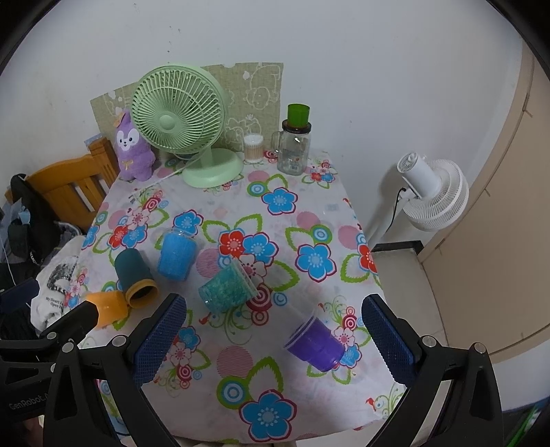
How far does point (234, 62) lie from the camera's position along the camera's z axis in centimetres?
40.4

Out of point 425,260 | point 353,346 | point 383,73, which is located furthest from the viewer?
point 425,260

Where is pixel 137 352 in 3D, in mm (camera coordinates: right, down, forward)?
(-52, 45, 59)

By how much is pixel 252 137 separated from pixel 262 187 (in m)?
0.157

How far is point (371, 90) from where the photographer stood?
475 mm

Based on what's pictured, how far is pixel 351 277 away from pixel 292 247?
5.21 inches

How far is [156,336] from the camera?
0.074 metres

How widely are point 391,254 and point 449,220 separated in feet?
2.735

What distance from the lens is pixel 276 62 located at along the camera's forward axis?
41.4 cm

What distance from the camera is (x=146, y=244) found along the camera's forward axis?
1.348 ft

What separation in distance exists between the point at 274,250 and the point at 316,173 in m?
0.284

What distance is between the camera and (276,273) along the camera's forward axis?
0.384 m

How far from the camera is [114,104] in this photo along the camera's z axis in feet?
1.341

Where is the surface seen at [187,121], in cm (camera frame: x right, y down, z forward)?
(-16.1, -21.1, 32.8)

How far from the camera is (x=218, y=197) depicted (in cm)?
50.0

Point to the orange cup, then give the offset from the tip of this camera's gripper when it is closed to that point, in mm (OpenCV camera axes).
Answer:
[110,308], offset (-286, 91, 142)

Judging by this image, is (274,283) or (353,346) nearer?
(353,346)

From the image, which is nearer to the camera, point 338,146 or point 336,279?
point 336,279
